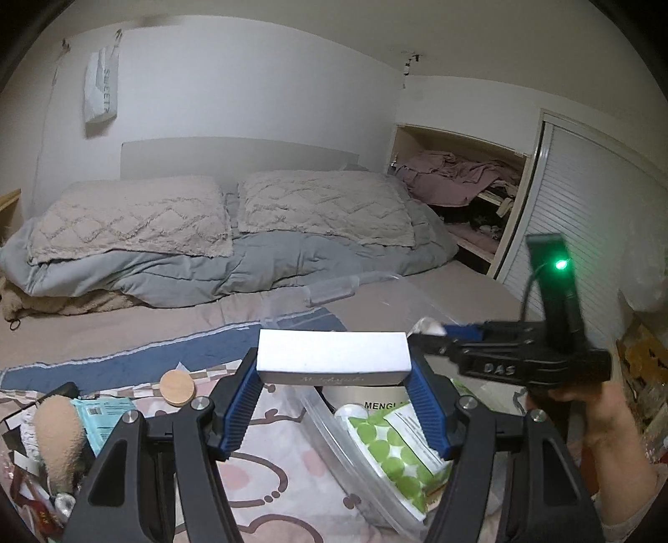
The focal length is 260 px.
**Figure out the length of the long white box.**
roughly 6.4 cm

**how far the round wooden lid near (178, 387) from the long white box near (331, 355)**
roughly 39.5 cm

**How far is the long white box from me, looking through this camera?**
roughly 10.3 cm

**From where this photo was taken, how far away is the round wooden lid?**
roughly 35.9 cm

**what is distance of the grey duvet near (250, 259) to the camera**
roughly 67.5 cm

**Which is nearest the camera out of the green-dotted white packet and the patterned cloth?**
the green-dotted white packet

